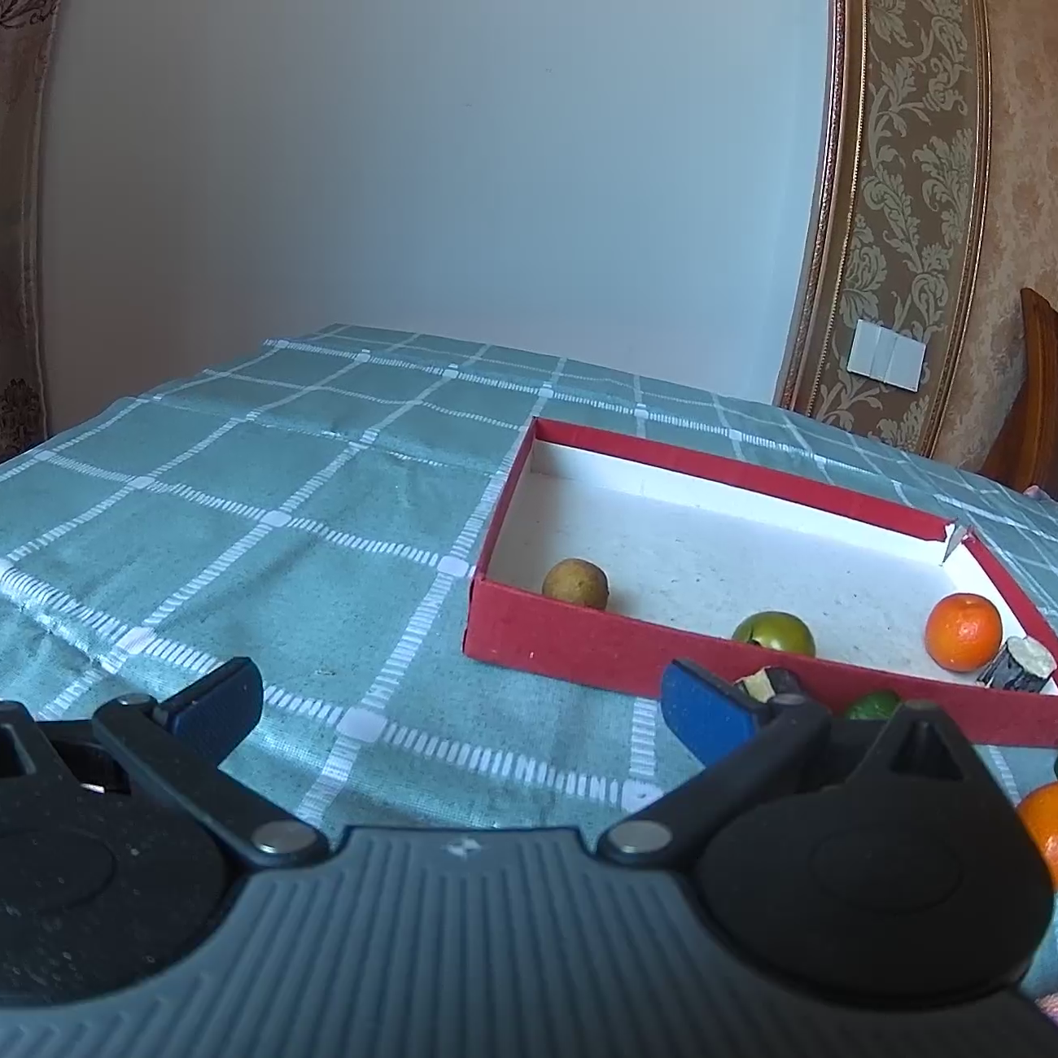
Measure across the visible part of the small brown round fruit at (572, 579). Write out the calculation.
True size ≈ 2.5 cm
Edge pixels: (546, 573), (608, 589)
Size in pixels = √((608 - 546)² + (589 - 573)²) = 64 px
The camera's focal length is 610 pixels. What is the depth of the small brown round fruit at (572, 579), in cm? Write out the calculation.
Distance = focal length × true size / size in pixels = 610 × 2.5 / 64 = 23.8 cm
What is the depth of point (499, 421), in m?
0.464
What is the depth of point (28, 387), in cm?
84.1
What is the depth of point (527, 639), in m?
0.203
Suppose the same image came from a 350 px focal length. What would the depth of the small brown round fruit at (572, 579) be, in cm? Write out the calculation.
Distance = focal length × true size / size in pixels = 350 × 2.5 / 64 = 13.7 cm
